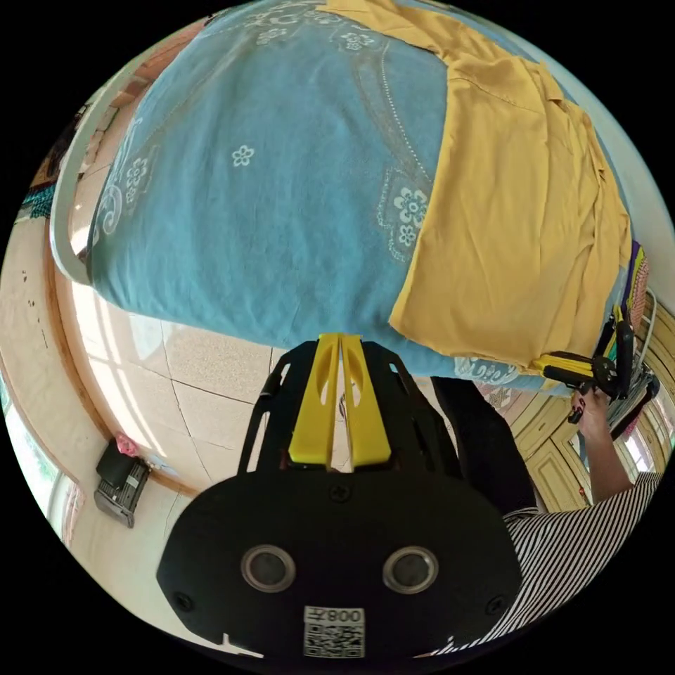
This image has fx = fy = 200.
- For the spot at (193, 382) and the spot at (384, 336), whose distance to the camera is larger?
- I'd go with the spot at (193, 382).
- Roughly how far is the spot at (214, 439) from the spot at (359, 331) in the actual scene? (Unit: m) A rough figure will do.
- They're about 1.23 metres apart.
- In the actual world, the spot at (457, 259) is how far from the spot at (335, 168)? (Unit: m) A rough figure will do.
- They're about 0.13 metres apart.
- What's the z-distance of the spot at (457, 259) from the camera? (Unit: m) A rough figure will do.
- That's 0.15 metres.
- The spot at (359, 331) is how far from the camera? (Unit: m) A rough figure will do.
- The camera is 0.18 metres from the spot at (359, 331).
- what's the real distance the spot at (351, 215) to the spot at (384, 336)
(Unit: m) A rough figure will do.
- Around 0.11 metres.
